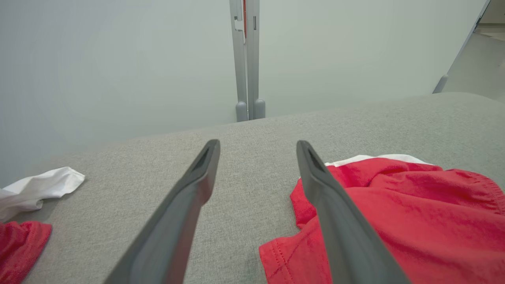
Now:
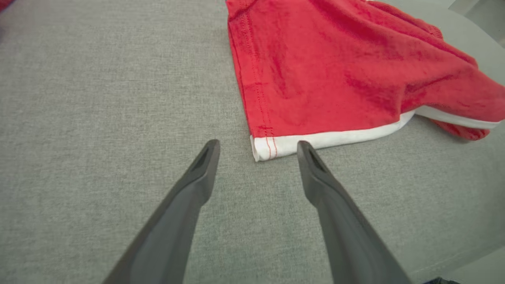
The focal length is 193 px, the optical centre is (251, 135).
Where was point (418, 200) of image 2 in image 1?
out of view
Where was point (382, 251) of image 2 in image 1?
on the gripper
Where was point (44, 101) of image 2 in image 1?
out of view
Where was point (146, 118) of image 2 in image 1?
out of view
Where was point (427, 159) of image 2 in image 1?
out of view
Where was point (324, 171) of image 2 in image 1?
on the gripper
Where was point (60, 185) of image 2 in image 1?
out of view
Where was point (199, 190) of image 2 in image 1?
on the gripper
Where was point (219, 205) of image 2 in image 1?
out of view
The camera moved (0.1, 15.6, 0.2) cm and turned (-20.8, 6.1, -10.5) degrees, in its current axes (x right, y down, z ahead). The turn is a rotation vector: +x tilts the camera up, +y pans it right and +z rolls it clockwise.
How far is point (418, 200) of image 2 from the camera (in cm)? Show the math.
Same point in image 1: out of view, so can't triangulate
Estimated depth ≈ 17.1 cm
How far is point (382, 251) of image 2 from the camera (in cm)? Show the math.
Same point in image 1: it moves with the camera, so can't triangulate
Estimated depth ≈ 5.3 cm
